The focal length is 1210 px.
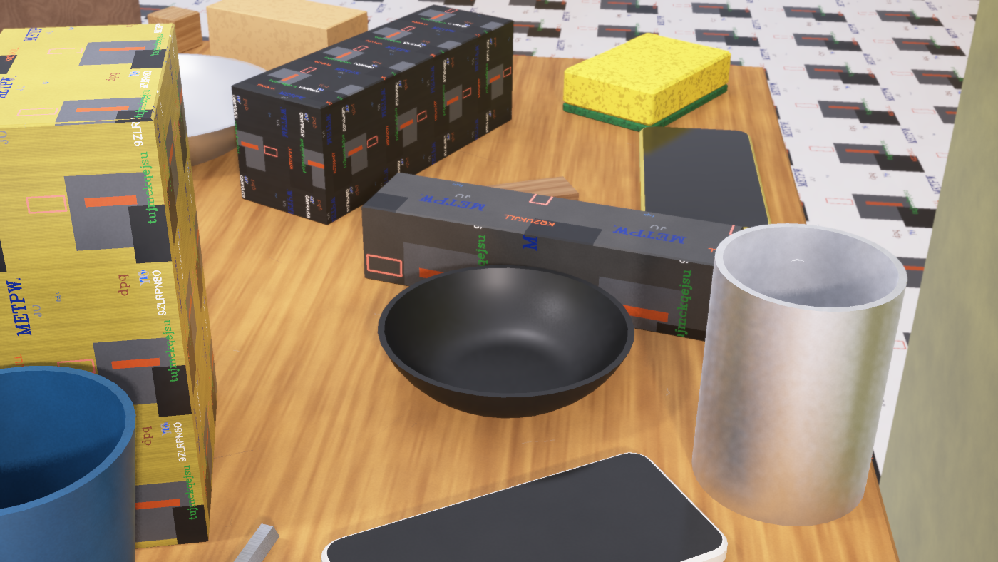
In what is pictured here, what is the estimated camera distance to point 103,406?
39.4 cm

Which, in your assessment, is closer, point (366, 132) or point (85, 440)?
point (85, 440)

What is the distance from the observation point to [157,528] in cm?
45.1

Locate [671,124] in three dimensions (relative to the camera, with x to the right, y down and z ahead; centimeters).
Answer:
(12.1, -11.0, 84.8)

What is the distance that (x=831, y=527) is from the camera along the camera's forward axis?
18.57 inches

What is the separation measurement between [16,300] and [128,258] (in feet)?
0.130

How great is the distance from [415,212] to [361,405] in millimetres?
120

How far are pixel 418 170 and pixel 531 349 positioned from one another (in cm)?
22.5

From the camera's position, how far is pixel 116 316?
1.334 feet

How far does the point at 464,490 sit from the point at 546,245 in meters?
0.153

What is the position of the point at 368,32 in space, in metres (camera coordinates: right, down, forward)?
(-0.085, -0.162, 0.786)

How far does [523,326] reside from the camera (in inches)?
23.10

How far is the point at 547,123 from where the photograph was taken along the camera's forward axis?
84.6 centimetres

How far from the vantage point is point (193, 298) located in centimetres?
46.5

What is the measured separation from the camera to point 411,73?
2.395 feet

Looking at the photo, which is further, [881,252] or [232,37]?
[232,37]

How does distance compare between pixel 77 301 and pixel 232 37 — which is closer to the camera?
pixel 77 301
